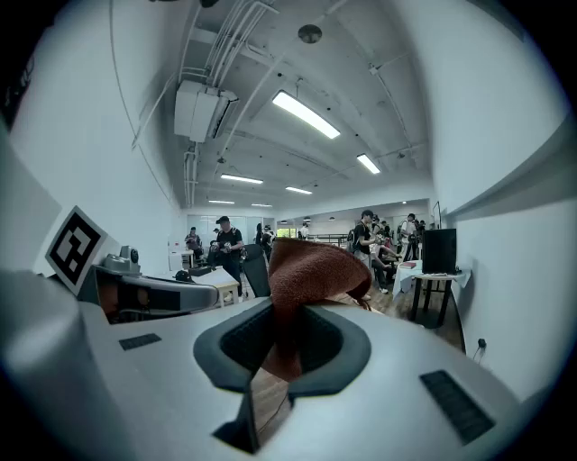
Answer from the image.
ok so the brown cloth at pixel 307,275 and point 397,275, which one is further away from the camera in this shot

point 397,275

checking depth order, point 251,233 or point 381,167 nearer the camera?

point 381,167

Out of point 406,166 and point 208,269, which is closer in?

point 208,269

What's the depth to point 205,223?

18.2 feet

Tell me how far into the scene point 184,125 sits, measured from the camera.

4.6 feet

